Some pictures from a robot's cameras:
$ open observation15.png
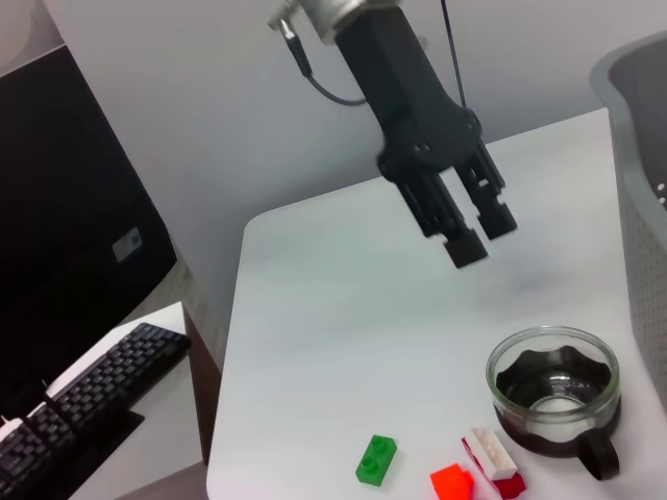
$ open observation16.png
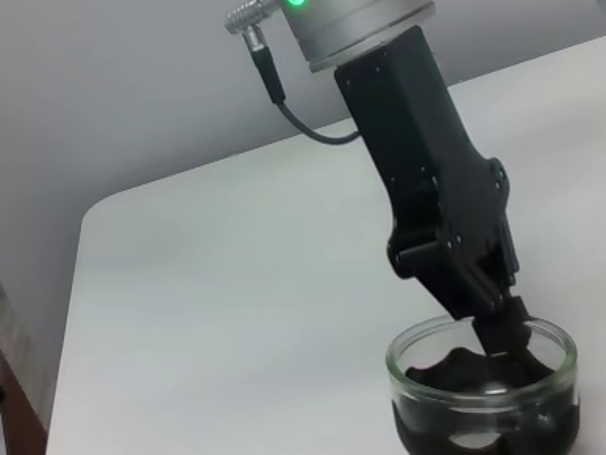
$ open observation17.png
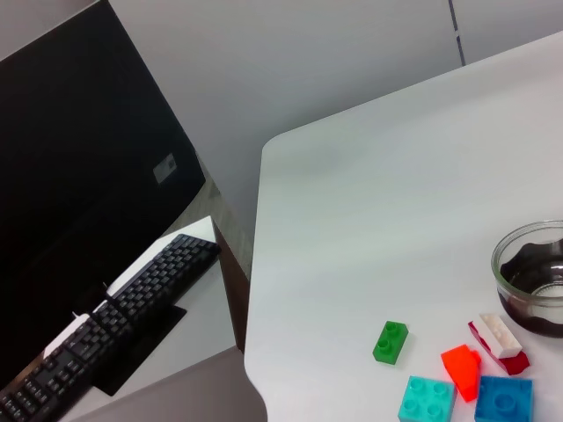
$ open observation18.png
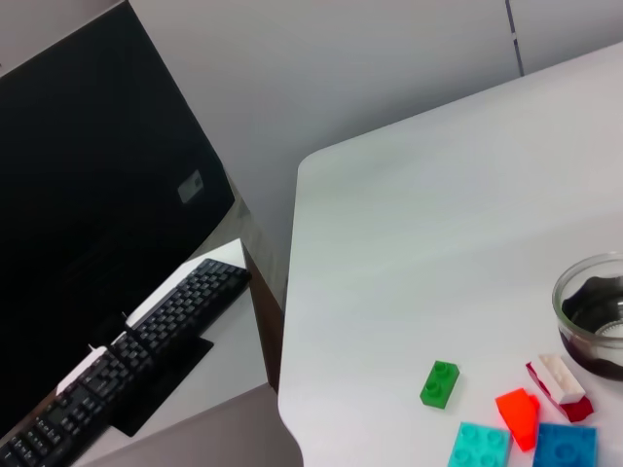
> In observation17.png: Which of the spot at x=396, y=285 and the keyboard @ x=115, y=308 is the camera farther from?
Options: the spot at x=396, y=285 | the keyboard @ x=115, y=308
the keyboard @ x=115, y=308
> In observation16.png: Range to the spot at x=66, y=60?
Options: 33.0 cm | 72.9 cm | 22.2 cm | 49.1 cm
72.9 cm
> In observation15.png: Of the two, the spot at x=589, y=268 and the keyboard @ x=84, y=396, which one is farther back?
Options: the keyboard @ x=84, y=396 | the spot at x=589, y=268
the keyboard @ x=84, y=396
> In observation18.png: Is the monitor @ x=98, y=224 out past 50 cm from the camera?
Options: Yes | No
Yes
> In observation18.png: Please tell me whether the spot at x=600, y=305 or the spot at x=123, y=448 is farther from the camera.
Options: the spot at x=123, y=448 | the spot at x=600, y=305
the spot at x=123, y=448
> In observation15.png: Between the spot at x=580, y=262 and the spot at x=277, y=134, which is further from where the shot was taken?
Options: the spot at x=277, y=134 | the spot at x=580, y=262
the spot at x=277, y=134
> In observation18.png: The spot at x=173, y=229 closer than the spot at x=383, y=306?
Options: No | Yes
No
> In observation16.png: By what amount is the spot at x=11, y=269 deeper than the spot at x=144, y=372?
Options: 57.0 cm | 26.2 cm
26.2 cm
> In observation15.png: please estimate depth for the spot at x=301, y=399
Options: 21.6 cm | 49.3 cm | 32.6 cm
49.3 cm
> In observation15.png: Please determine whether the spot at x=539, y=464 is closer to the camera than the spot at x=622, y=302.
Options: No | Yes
Yes
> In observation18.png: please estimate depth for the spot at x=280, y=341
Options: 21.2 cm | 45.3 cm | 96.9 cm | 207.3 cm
96.9 cm
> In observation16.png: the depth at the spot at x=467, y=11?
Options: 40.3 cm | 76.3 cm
76.3 cm
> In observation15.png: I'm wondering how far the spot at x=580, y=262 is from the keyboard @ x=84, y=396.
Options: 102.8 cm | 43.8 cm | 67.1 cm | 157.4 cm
67.1 cm
